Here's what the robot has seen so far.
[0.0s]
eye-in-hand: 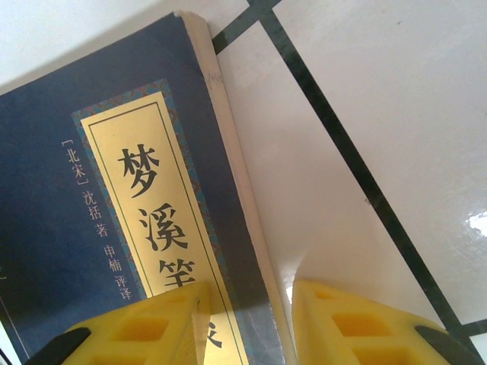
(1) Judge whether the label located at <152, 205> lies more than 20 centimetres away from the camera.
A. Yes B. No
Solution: B.
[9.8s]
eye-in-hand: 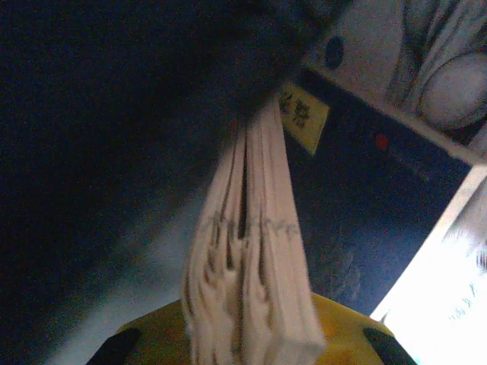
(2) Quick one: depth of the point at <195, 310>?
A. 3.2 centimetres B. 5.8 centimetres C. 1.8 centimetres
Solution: B.
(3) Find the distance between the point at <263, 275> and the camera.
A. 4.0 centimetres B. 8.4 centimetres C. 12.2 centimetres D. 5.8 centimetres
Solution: D.
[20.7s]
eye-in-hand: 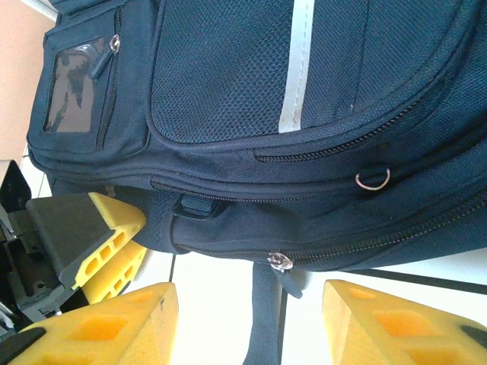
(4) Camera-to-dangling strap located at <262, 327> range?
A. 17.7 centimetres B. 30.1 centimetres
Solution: A.
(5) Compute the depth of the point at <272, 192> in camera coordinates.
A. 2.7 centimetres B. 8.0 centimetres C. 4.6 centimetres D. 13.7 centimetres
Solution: D.
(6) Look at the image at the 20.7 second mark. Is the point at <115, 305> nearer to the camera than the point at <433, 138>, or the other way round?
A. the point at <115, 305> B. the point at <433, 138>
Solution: A.
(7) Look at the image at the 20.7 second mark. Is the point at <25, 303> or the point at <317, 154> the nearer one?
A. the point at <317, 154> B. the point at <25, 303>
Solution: A.
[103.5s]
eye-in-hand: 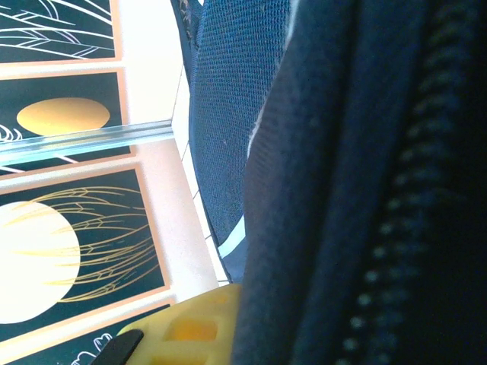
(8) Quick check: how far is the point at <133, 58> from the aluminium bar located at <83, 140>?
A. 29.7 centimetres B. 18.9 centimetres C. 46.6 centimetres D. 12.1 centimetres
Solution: A.
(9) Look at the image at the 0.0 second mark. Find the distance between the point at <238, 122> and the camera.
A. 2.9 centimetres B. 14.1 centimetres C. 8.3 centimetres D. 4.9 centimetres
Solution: C.
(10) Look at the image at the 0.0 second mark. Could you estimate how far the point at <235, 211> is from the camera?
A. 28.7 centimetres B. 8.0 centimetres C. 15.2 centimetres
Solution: B.
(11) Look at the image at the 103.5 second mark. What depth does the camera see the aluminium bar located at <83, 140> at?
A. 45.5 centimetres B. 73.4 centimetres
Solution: B.
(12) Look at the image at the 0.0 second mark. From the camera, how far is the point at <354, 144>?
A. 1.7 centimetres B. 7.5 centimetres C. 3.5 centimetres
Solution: B.
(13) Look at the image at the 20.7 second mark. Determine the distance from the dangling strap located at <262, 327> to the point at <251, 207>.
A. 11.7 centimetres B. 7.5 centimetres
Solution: B.
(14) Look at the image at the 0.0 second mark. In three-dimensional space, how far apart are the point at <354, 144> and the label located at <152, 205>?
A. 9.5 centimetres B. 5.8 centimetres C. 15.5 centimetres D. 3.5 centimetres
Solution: B.
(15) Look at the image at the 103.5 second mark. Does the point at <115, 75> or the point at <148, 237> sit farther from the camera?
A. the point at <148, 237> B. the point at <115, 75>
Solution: A.
